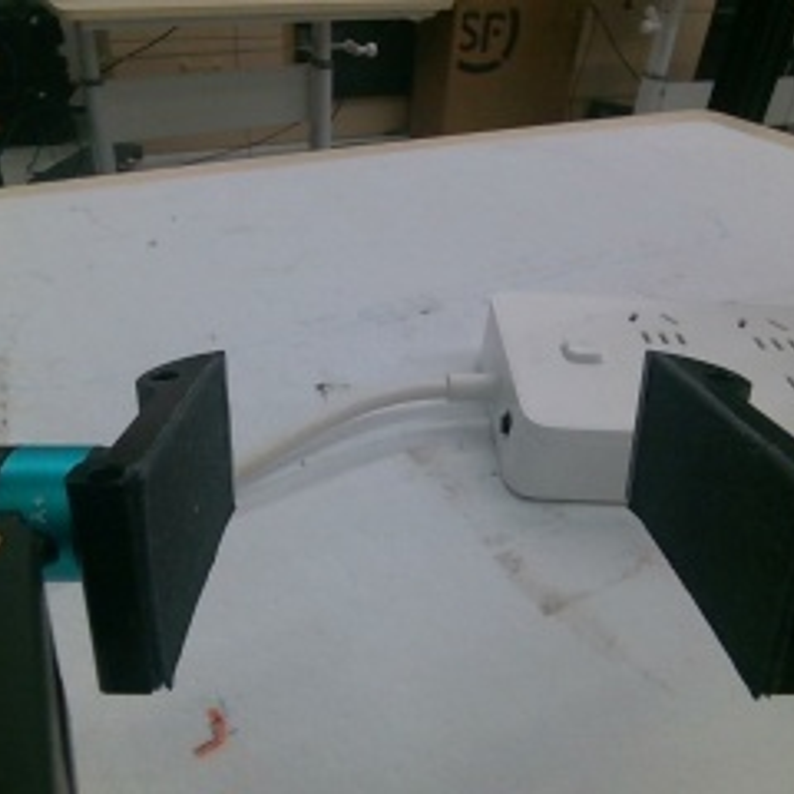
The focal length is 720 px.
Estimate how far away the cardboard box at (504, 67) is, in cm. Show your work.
Real span ≈ 57.2 cm
Edge pixels: (418, 67), (573, 67)
Span in pixels = 573 - 418 = 155 px
Depth = focal length * real span / span in pixels = 720 * 57.2 / 155 = 265.7 cm
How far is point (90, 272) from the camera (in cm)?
34.4
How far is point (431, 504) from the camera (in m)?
0.226
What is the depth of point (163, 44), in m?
2.136
